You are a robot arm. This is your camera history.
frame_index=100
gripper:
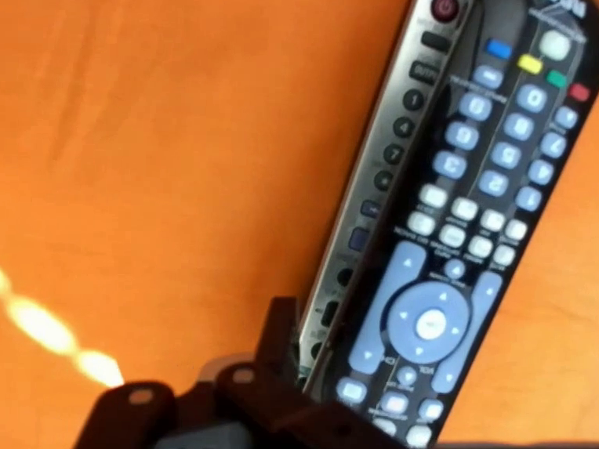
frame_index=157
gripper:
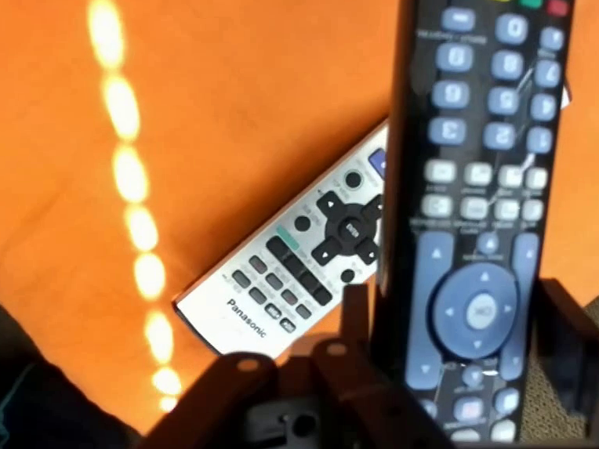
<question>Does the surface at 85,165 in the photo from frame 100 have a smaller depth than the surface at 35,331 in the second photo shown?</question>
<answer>Yep</answer>
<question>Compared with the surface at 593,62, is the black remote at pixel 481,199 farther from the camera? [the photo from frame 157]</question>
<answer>Nope</answer>
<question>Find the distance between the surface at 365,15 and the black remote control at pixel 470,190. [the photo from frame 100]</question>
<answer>Approx. 6.1 cm</answer>
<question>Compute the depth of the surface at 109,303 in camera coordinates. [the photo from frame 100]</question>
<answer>Approx. 19.9 cm</answer>
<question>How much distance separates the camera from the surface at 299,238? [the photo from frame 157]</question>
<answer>Approx. 23.8 cm</answer>
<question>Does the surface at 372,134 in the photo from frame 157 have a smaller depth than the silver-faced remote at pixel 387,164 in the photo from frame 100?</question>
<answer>Nope</answer>
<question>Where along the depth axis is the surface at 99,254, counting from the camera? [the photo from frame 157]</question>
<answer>Approx. 25.0 cm</answer>
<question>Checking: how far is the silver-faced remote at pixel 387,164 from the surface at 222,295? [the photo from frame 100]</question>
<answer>Approx. 7.2 cm</answer>
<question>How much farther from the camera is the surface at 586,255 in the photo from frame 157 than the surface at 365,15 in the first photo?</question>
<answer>11.5 cm</answer>
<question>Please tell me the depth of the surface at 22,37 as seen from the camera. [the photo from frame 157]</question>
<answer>Approx. 22.4 cm</answer>
